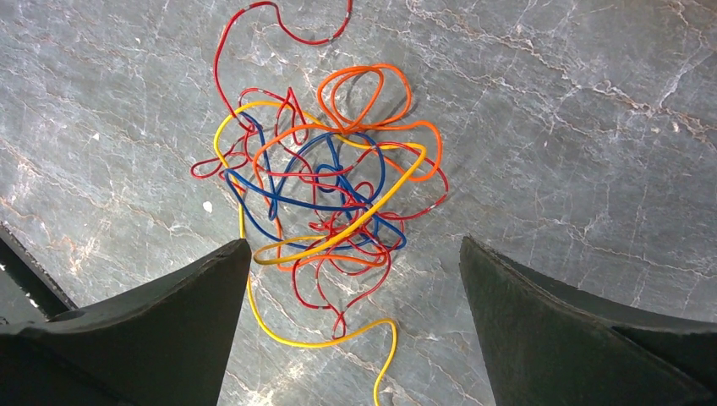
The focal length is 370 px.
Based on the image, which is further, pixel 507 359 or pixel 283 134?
pixel 283 134

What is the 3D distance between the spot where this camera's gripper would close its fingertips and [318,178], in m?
0.070

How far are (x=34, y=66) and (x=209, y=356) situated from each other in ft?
0.901

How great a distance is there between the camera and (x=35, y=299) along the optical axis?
0.298 m

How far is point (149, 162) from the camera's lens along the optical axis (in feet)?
0.790

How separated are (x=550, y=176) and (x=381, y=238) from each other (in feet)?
0.295

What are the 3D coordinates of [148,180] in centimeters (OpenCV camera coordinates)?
(-14.0, -1.5, 24.3)

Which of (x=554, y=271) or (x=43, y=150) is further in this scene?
(x=43, y=150)

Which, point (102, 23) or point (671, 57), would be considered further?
point (102, 23)

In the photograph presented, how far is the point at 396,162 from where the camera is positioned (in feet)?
0.636

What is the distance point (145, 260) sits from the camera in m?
0.256

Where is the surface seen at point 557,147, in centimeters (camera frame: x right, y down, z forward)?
(9.5, -2.6, 17.1)

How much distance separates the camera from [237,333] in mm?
243

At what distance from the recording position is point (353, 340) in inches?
8.63

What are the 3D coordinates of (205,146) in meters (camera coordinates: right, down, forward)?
(-0.094, -0.035, 0.226)

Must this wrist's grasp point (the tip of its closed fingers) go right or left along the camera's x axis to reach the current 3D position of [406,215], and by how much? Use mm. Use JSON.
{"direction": "right", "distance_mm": 28}

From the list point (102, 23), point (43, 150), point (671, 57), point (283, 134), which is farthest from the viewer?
point (43, 150)

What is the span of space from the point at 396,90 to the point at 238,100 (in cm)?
9.3

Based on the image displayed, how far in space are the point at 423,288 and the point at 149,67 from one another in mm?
215

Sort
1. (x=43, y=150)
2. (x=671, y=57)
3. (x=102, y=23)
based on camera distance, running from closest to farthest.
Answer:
(x=671, y=57) → (x=102, y=23) → (x=43, y=150)

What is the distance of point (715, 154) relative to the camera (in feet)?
0.507

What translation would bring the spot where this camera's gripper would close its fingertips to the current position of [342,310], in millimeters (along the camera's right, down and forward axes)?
(-7, 47, 69)

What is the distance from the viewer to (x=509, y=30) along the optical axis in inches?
6.65

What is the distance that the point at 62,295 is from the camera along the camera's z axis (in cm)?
28.8

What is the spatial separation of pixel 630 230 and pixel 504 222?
0.055 m

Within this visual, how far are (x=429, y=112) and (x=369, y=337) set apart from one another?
0.434 ft

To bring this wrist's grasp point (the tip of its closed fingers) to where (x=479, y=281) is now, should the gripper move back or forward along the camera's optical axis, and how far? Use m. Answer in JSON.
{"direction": "back", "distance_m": 0.023}
